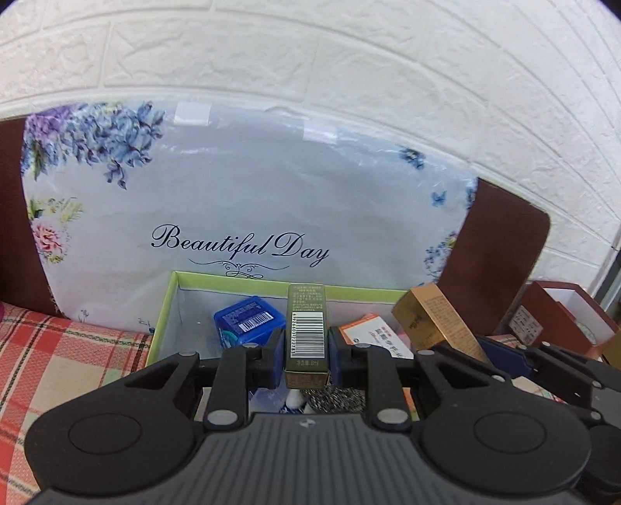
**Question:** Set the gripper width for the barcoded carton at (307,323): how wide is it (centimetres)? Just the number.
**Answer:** 2.1

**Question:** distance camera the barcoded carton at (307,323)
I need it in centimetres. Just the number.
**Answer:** 14.7

